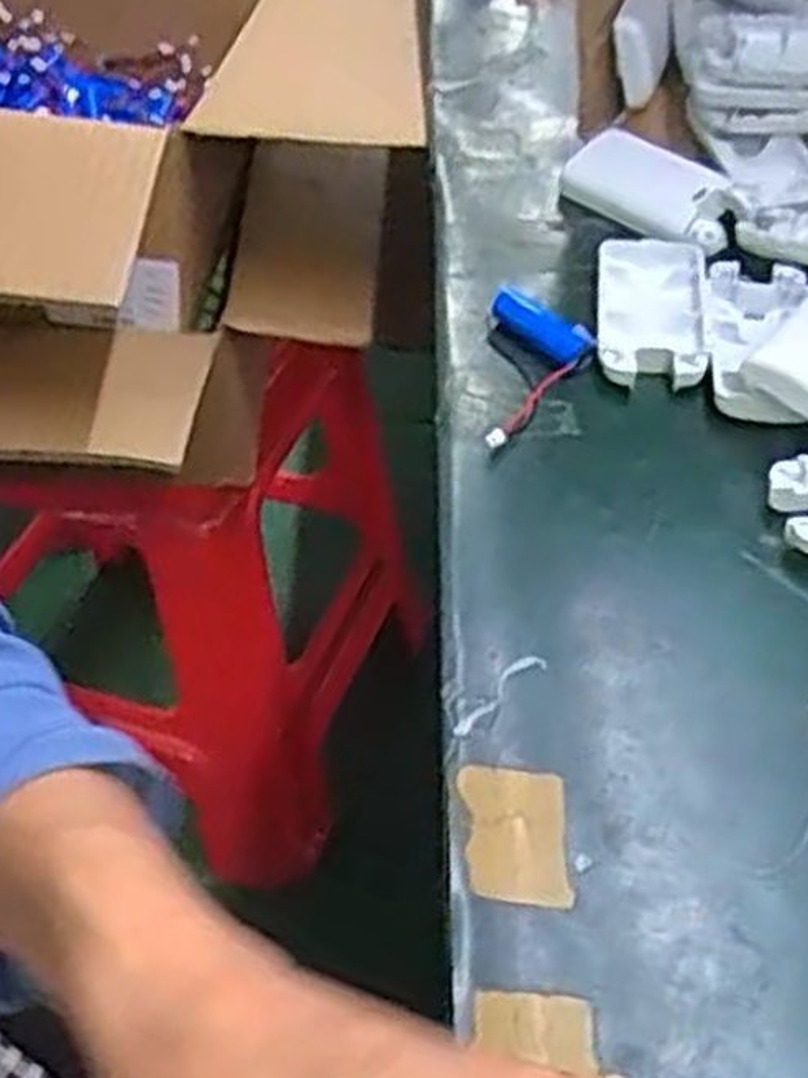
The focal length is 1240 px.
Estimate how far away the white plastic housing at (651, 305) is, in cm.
51.9
